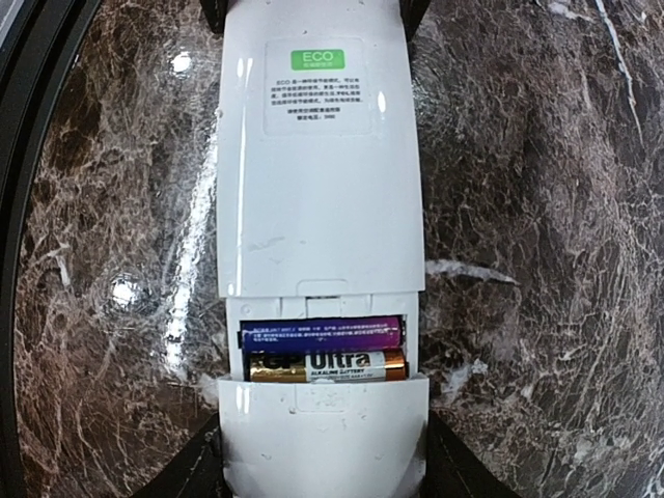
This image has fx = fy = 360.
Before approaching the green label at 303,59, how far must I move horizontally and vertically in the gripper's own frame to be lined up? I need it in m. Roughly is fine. left 0.01, then up 0.10
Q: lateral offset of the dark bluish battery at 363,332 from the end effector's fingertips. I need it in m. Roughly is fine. right 0.01
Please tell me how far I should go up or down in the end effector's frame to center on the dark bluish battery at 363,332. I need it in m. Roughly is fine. up 0.03
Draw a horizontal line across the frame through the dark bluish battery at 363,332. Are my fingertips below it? yes
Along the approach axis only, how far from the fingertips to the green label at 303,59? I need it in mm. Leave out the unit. 40
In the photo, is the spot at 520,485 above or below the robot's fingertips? below
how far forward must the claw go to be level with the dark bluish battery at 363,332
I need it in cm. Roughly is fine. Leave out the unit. 1
